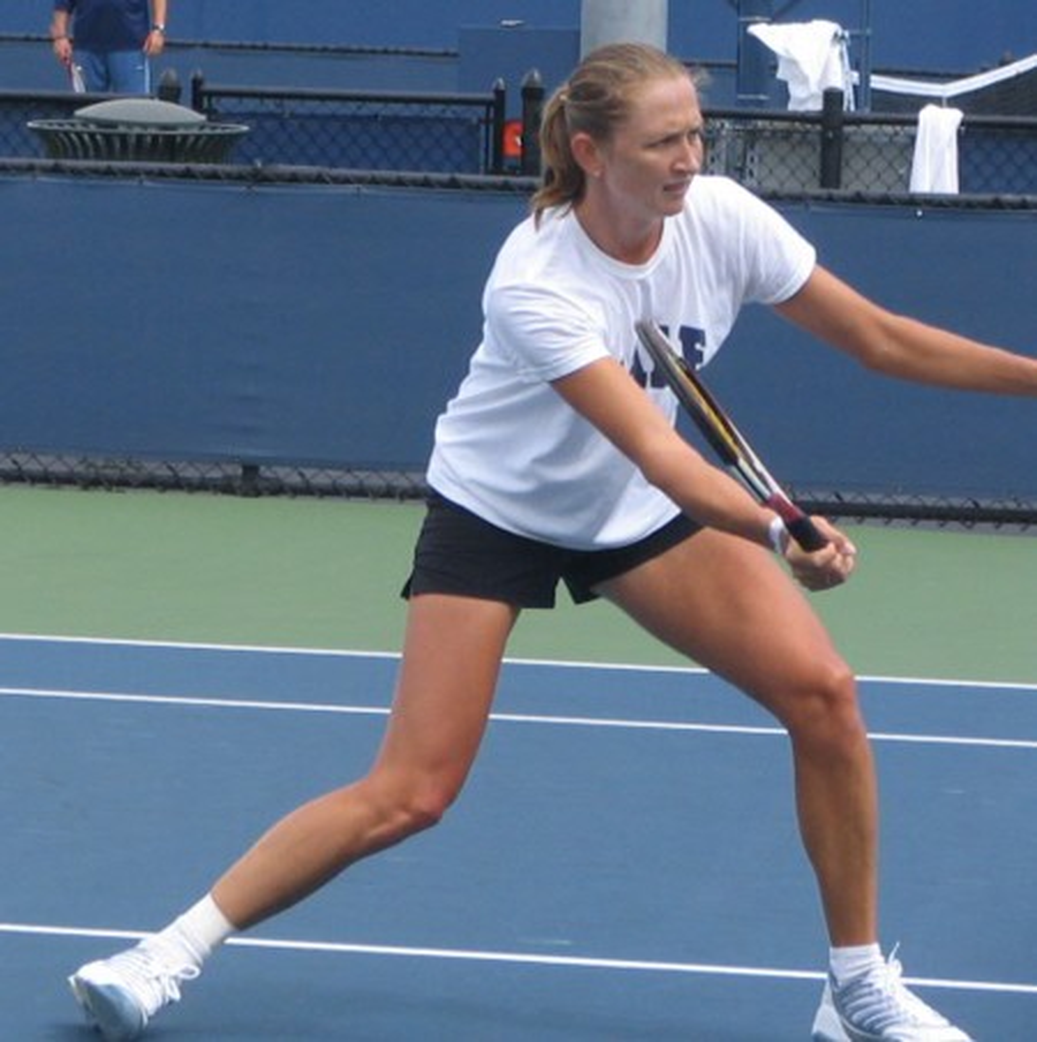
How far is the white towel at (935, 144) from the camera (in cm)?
1288.3
